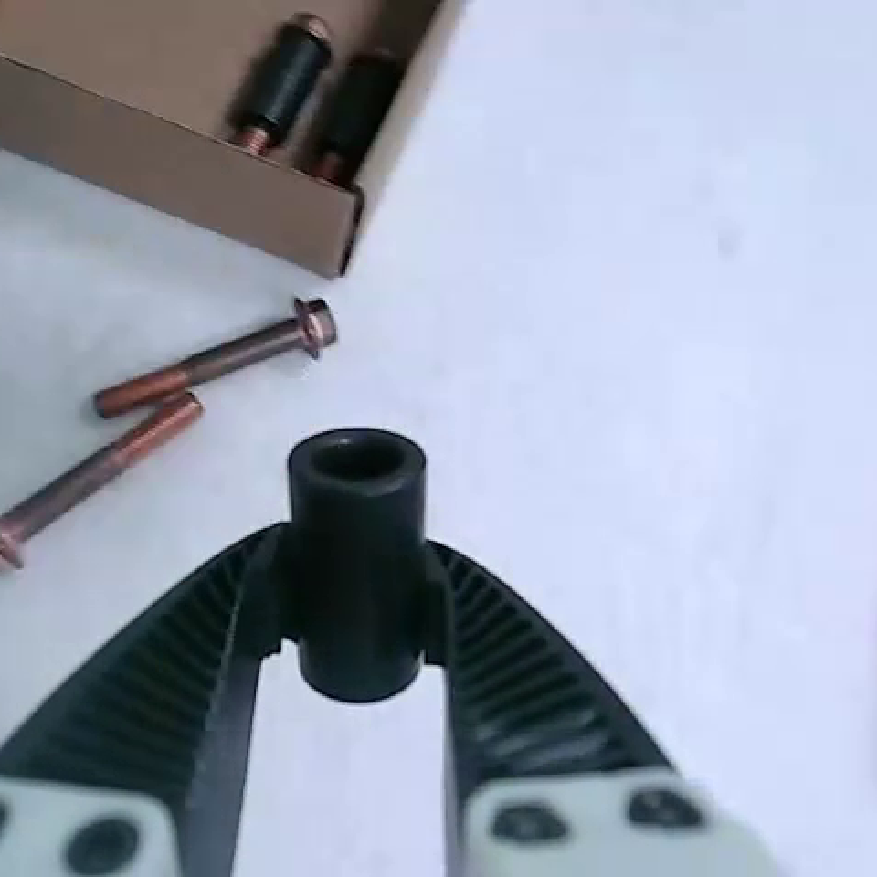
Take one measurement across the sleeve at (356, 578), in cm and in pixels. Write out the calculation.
Actual size ~ 4.4 cm
Edges: (337, 429), (372, 701)
Apparent size = sqrt((372 - 337)**2 + (701 - 429)**2) = 274 px
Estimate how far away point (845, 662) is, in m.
0.258
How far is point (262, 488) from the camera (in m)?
0.249
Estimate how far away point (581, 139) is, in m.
0.298
